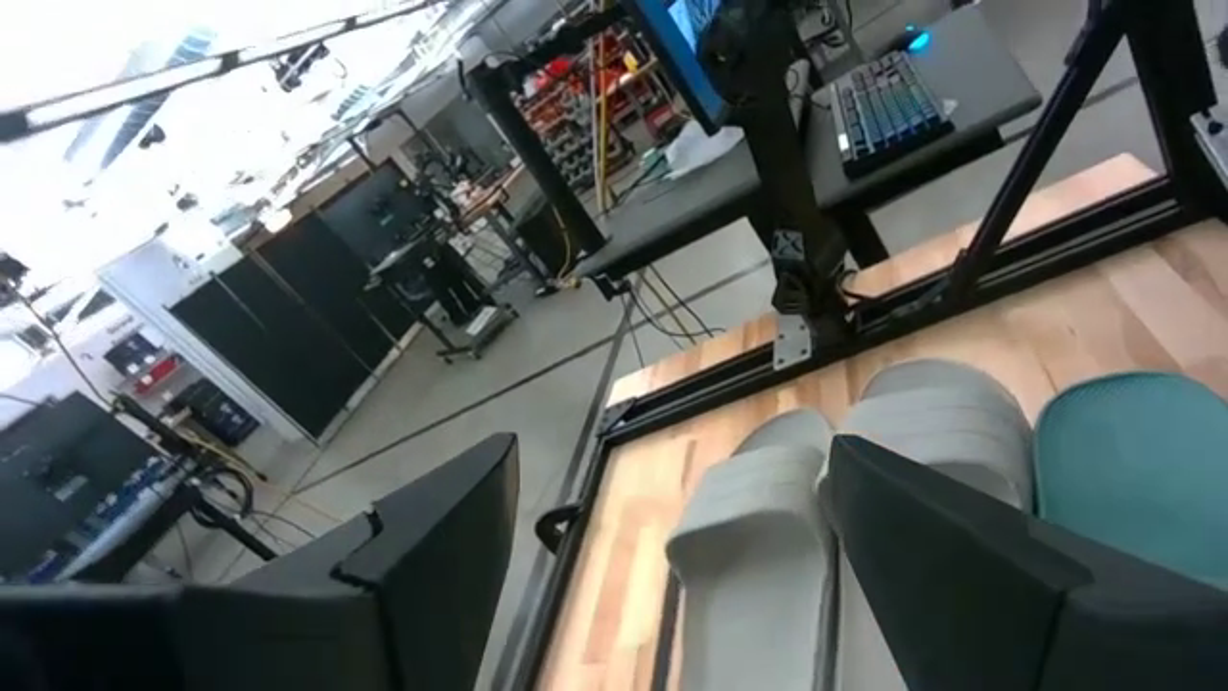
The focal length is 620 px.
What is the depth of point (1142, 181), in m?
0.683
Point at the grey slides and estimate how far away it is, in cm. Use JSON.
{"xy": [770, 519], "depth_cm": 35.7}
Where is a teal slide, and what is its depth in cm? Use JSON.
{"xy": [1133, 442], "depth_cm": 29.4}
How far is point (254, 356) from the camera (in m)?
5.102
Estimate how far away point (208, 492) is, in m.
2.979
